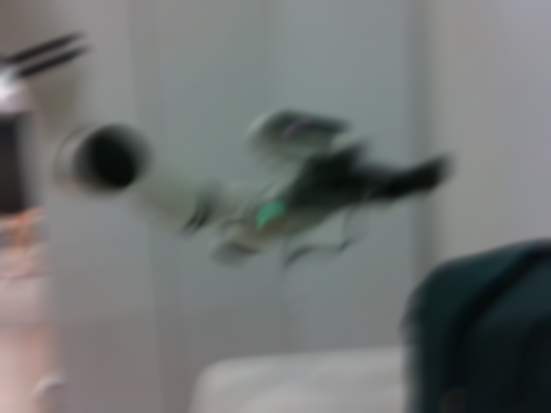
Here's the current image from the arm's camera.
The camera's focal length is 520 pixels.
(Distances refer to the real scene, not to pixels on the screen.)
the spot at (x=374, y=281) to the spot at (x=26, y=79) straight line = 107.7 cm
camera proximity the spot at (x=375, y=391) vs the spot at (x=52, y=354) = The spot at (x=375, y=391)
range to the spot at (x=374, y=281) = 141.2 cm
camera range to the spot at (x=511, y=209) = 92.6 cm
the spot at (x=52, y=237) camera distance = 139.0 cm
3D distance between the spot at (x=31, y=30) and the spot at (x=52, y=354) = 115.0 cm
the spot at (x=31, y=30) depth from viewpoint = 50.6 cm
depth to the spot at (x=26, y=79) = 51.6 cm
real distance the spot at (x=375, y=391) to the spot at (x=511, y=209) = 45.4 cm
